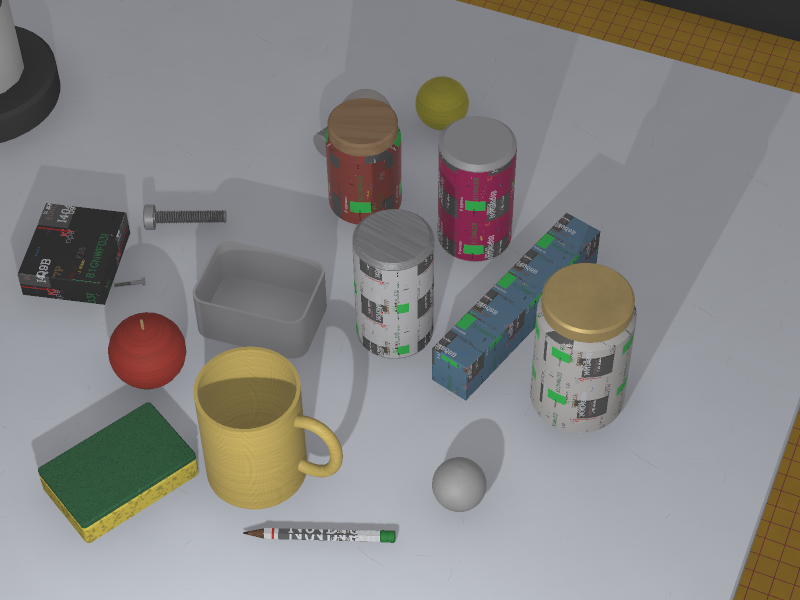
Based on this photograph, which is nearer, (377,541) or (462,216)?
(377,541)

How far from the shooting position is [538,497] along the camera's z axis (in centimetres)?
137.3

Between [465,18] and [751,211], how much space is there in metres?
0.367

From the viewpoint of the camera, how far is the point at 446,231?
1514 mm

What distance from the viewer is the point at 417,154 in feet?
5.308

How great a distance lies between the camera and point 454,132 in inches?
57.61

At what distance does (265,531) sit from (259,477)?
0.044 metres

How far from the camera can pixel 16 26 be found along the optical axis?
168.5cm

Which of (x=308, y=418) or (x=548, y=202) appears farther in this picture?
(x=548, y=202)

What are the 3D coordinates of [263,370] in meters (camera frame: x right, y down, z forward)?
(-0.107, 0.055, 1.356)

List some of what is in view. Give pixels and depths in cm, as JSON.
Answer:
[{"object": "can", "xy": [476, 188], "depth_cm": 145.5}, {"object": "jar", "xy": [582, 347], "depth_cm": 132.3}]

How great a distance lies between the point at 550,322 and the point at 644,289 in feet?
0.686

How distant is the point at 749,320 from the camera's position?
148.7 centimetres

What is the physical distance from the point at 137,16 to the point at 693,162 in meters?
0.577

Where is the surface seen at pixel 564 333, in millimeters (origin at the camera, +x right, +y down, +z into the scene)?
(125, 26, 1321)

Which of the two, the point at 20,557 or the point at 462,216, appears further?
the point at 462,216

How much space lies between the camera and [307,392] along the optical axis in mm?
1441

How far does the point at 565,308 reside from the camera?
52.16 inches
